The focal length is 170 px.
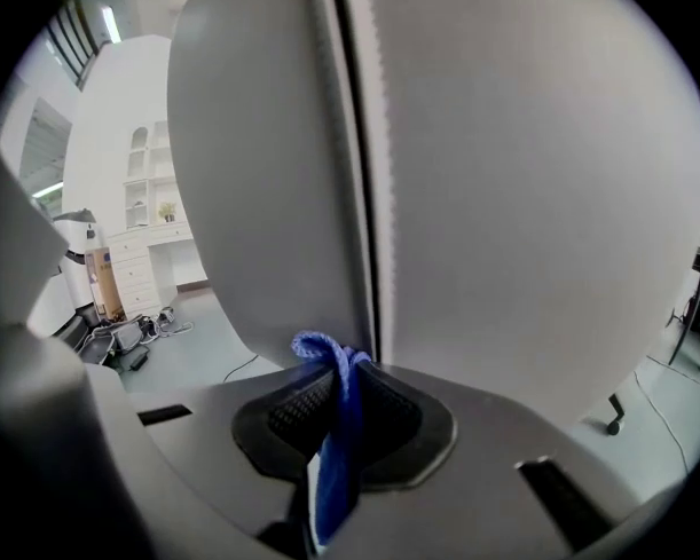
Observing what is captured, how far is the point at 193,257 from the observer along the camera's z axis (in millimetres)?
1569

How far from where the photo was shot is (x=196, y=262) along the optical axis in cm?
160.5

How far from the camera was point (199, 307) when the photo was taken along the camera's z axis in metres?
1.247

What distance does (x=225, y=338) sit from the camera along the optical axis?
0.905 meters

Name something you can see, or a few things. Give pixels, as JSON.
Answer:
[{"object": "blue cloth", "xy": [333, 443]}]

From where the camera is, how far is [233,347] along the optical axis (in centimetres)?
83.8

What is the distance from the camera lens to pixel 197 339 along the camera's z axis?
0.849 metres

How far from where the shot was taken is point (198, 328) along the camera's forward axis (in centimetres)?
96.5
